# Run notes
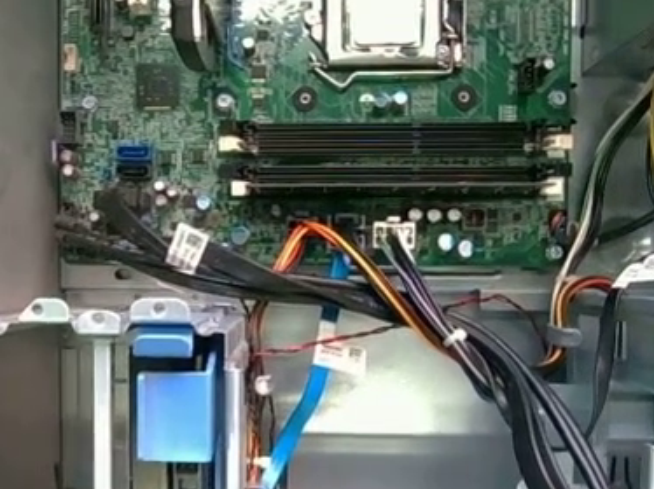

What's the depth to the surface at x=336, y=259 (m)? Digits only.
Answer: 0.302
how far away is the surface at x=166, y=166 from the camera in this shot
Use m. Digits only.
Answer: 0.333
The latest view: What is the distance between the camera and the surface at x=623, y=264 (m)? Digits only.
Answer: 0.353
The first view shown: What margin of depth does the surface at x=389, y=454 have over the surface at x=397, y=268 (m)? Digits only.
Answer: 0.057
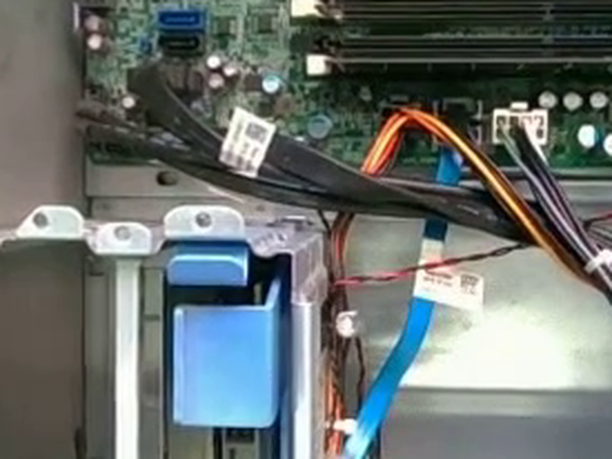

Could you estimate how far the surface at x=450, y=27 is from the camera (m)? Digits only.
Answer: 0.312
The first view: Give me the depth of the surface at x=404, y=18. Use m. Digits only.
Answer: 0.338
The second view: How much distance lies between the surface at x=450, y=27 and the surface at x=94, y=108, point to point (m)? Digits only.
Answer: 0.133
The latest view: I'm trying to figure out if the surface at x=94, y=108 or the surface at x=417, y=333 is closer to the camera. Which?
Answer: surface at x=417, y=333
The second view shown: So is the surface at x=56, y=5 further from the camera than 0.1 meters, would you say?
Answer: Yes.
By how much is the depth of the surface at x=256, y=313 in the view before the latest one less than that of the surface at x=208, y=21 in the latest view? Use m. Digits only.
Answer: 0.045
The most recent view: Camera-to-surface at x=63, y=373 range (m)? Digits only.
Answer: 0.327
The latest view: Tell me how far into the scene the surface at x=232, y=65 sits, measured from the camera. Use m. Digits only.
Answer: 0.319
